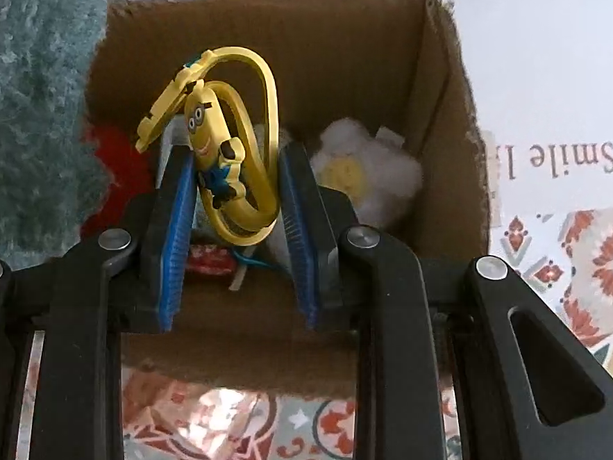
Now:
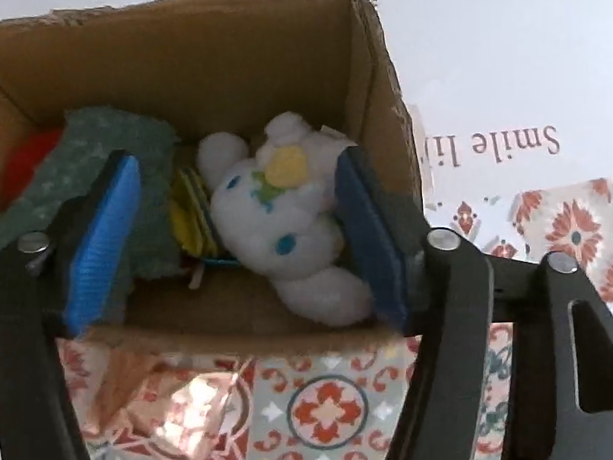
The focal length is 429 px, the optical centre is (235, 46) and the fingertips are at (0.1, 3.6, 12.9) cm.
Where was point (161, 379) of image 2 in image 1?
[190, 381]
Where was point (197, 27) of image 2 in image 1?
[257, 22]
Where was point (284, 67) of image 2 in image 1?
[348, 68]
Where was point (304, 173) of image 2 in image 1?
[361, 188]
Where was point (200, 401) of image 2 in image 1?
[227, 404]
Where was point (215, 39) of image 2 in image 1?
[277, 37]
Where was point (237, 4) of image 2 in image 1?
[302, 1]
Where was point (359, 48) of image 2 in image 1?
[430, 54]
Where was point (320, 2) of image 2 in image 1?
[392, 3]
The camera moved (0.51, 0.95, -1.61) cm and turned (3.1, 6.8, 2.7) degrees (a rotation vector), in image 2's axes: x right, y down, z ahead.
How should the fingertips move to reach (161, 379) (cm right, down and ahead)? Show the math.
Match in image 1: (190, 381)
Lens distortion: large, but it mostly cancels out here
Corrected for the turn = (190, 381) rotated by (-3.1, -6.8, -2.7) degrees = (152, 430)
Parallax in y = 430 − 379 = 51 px
Pixels from centre = 430 − 46 = 384 px
Depth = (focal length × move down − pixels from centre × move ahead) ÷ parallax = (429 × 0.95 − 384 × (-1.61)) ÷ 51 = (407.55 − (-618.24)) ÷ 51 = 1025.79 ÷ 51 = 20.1 cm
Right of the camera ≈ -4.6 cm
Down from the camera ≈ 20.3 cm
Offset = (right, down, depth) − fingertips = (-4.6, 20.3, 20.1) − (0.1, 3.6, 12.9) = (-4.7, 16.7, 7.2) cm
Between the fingers? no
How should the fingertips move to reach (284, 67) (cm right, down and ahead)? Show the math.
Match in image 1: (348, 68)
Lens distortion: small
Corrected for the turn = (348, 68) rotated by (-3.1, -6.8, -2.7) degrees = (297, 87)
Parallax in y = 87 − 67 = 20 px
Pixels from centre = 87 − 46 = 41 px
Depth = (focal length × move down − pixels from centre × move ahead) ÷ parallax = (429 × 0.95 − 41 × (-1.61)) ÷ 20 = (407.55 − (-66.01)) ÷ 20 = 473.56 ÷ 20 = 23.7 cm
Right of the camera = (x − centre x) × depth ÷ focal length = (284 − 235) × 23.7 ÷ 429 = 2.7 cm
Down from the camera = (y − centre y) × depth ÷ focal length = (67 − 46) × 23.7 ÷ 429 = 1.2 cm
Offset = (right, down, depth) − fingertips = (2.7, 1.2, 23.7) − (0.1, 3.6, 12.9) = (2.6, -2.4, 10.8) cm
Between the fingers? no
